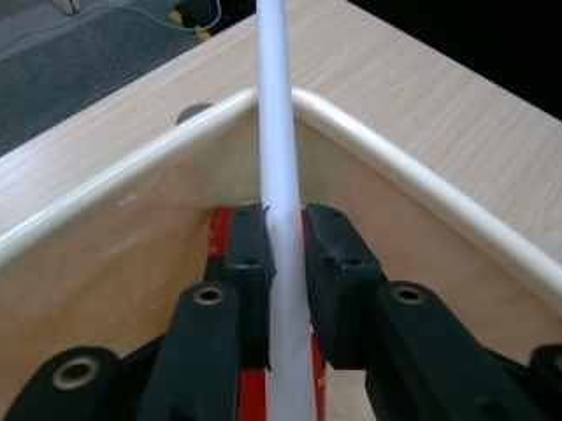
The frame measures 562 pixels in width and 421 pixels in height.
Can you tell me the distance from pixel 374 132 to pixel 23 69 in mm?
1443

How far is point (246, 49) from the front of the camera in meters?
0.380

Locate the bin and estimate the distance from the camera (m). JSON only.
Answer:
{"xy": [446, 211], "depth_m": 0.134}

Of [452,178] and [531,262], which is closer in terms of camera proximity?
[531,262]

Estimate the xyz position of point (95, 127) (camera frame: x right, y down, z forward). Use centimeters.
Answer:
(-15.8, -7.1, 31.2)

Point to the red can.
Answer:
[253,393]

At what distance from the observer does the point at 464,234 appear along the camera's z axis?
13.5cm

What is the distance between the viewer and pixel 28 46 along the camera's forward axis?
1.249 m

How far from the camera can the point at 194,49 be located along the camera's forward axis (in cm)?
37.2

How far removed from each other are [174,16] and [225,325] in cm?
155.8

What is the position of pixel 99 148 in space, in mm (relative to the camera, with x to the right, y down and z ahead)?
(-150, -51, 302)

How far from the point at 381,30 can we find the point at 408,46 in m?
0.035

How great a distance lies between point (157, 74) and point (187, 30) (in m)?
1.180

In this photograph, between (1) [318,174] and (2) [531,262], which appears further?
(1) [318,174]

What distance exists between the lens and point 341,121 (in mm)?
144

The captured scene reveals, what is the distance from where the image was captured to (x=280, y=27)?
148mm

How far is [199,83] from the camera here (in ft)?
1.149

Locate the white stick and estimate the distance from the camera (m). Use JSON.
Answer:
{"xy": [278, 149], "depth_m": 0.112}

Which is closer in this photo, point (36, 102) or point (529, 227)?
point (529, 227)

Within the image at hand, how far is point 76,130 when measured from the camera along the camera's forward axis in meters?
0.309
